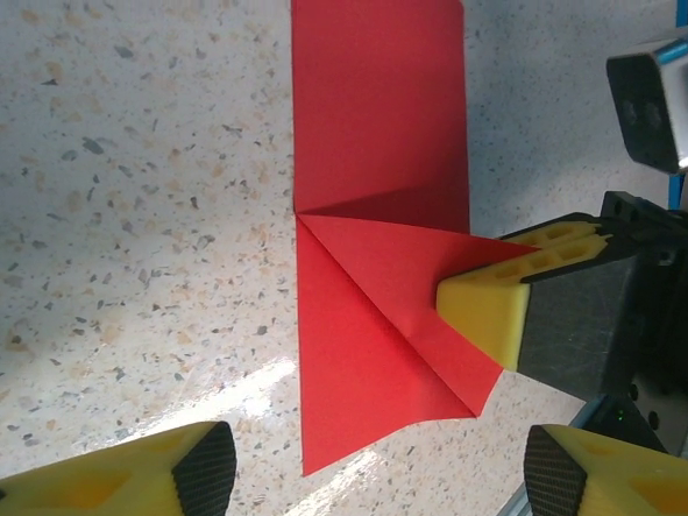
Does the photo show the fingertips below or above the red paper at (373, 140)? The fingertips appear below the red paper at (373, 140) in the photo.
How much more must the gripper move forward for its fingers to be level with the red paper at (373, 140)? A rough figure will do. Looks like 5 inches.
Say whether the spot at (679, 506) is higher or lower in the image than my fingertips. The spot at (679, 506) is lower in the image.
